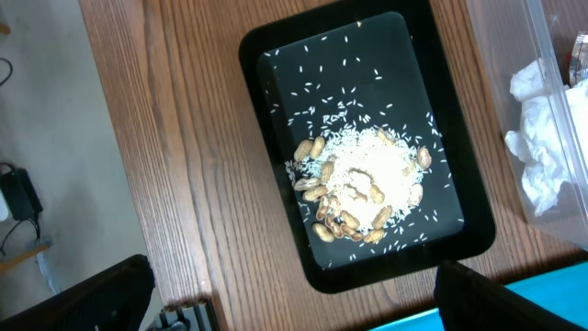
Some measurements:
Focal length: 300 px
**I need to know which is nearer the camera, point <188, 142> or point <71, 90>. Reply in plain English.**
Point <188, 142> is the nearer one.

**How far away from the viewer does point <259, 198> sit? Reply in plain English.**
That's 33.4 cm.

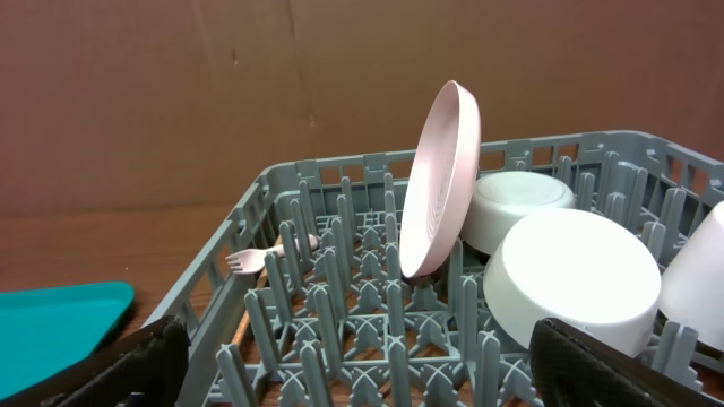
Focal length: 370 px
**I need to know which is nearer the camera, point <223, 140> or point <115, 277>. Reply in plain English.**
Point <115, 277> is the nearer one.

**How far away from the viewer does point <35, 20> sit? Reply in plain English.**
That's 56.5 cm.

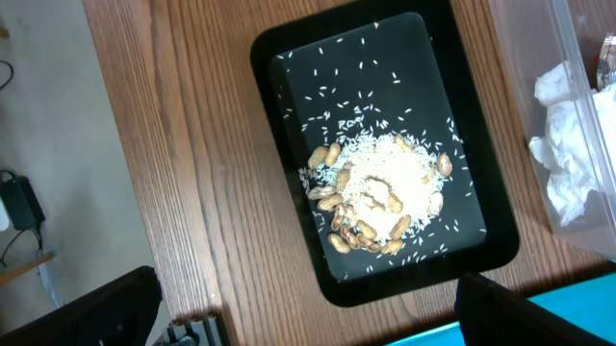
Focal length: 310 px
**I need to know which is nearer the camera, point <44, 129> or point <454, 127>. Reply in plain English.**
Point <454, 127> is the nearer one.

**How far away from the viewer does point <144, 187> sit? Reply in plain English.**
That's 34.3 cm.

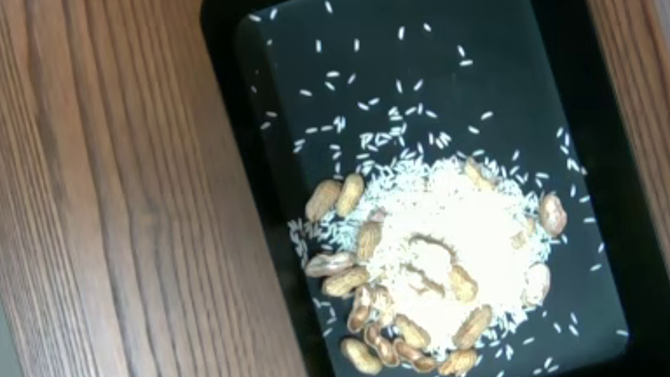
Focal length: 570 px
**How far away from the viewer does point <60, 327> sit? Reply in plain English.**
That's 32.8 cm.

